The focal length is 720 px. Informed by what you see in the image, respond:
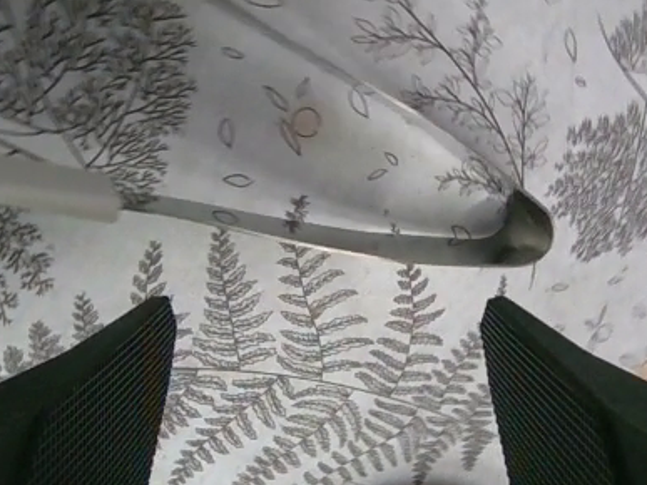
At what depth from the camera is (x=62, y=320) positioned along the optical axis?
0.567 feet

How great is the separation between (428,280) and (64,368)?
120 millimetres

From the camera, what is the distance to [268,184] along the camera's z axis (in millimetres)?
176

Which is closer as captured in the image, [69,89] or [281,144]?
[69,89]

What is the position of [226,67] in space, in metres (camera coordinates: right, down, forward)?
(-0.022, -0.040, 0.162)

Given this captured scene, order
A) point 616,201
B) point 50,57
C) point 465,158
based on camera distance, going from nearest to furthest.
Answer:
point 50,57
point 465,158
point 616,201

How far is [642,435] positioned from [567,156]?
5.56 inches

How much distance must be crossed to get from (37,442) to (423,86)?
0.422 ft

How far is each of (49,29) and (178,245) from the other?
0.06 metres

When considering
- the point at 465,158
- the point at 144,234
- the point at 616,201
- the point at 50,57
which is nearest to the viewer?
the point at 50,57

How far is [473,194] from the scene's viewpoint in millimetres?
198

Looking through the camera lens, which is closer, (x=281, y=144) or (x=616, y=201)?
(x=281, y=144)

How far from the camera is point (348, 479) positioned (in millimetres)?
225

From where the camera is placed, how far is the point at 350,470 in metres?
0.22

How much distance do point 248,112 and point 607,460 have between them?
0.11 meters

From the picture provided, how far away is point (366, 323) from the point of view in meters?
0.20

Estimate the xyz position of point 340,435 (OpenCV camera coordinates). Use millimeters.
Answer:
(5, 57, 216)

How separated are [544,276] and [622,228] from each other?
0.100 ft

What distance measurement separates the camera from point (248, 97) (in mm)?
166

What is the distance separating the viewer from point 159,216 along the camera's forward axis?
0.17 meters

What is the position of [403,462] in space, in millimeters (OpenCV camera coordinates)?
(26, 70, 230)

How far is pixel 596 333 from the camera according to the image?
23.8 cm

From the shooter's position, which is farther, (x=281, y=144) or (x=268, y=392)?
(x=268, y=392)
